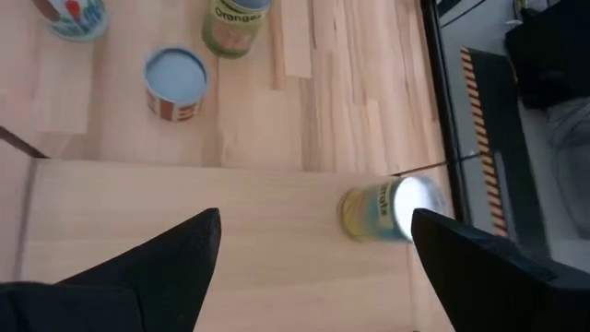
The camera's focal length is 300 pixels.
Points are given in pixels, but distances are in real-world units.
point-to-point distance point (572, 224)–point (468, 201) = 2346 millimeters
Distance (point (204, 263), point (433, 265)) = 71 millimeters
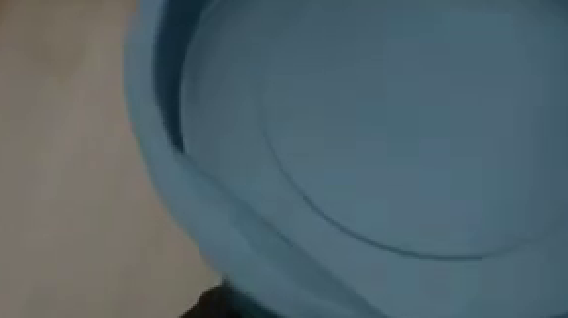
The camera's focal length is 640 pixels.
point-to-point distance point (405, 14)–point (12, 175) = 109 millimeters
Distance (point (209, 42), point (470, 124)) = 37 millimeters
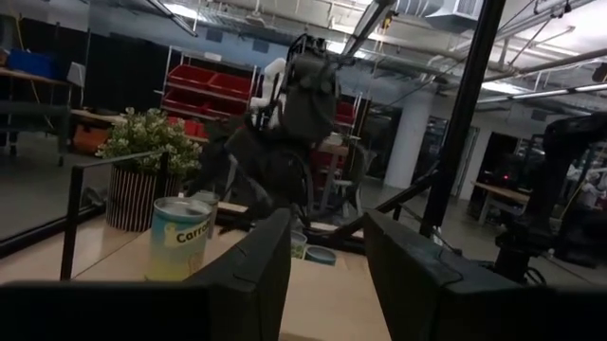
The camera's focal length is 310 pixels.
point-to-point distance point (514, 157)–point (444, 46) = 1877 millimeters
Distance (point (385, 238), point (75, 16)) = 5469 millimeters
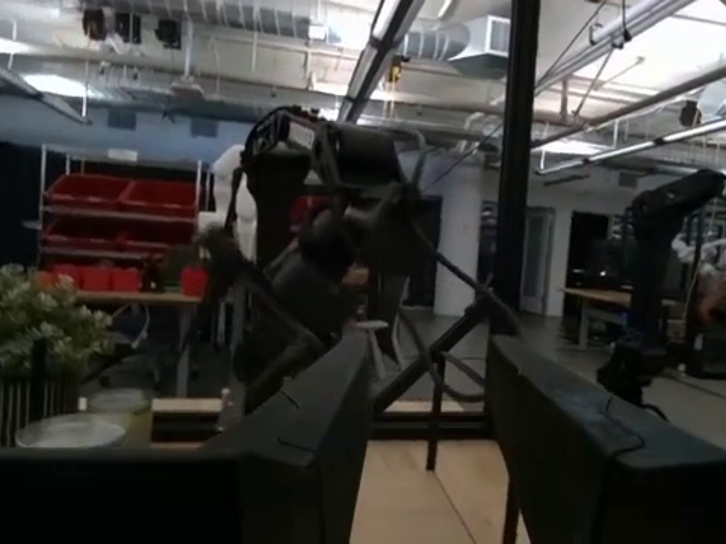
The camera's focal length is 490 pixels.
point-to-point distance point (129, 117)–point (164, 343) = 2314 millimeters
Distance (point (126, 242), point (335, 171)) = 3360 millimeters
